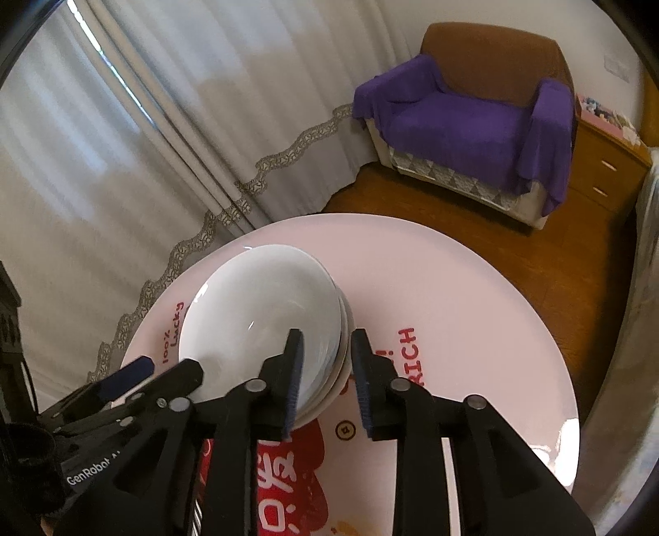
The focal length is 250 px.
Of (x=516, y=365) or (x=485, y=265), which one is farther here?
(x=485, y=265)

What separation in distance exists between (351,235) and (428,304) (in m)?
0.097

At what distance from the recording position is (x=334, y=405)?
15.9 centimetres

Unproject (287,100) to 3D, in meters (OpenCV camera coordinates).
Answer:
(-0.135, -0.639, 0.784)

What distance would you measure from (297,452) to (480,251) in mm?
872

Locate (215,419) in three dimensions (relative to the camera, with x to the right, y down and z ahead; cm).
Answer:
(-3.5, 4.8, 6.7)

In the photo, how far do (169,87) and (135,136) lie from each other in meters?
0.180

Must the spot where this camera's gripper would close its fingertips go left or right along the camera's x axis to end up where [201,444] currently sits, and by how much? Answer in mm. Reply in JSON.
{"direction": "left", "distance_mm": 42}

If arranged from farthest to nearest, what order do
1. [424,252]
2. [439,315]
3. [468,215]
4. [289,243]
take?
[468,215]
[289,243]
[424,252]
[439,315]

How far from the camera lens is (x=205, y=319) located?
15.9cm

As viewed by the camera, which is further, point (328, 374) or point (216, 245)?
point (216, 245)

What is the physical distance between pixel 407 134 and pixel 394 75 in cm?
29.4

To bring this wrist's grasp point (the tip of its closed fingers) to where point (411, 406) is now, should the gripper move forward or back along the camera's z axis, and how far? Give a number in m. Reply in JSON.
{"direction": "back", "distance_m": 0.062}

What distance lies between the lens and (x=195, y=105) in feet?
1.902

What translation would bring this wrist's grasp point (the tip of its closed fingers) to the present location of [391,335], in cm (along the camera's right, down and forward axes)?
(4.6, 0.8, 4.2)

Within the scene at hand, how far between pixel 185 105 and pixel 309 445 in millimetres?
857

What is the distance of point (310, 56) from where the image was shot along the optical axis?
2.343 ft

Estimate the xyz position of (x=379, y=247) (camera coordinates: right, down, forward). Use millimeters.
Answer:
(48, -21, 213)

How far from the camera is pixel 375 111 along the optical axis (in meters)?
0.848

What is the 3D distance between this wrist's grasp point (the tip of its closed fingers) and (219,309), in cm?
8.2

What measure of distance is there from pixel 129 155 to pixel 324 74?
783 mm

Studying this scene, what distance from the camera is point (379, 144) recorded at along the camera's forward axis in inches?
38.97

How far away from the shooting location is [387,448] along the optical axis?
130mm

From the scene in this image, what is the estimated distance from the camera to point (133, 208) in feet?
2.074

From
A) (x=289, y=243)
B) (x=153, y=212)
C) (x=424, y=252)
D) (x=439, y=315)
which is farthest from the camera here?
(x=153, y=212)

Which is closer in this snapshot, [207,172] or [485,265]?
[485,265]

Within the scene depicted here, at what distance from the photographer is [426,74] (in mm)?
817
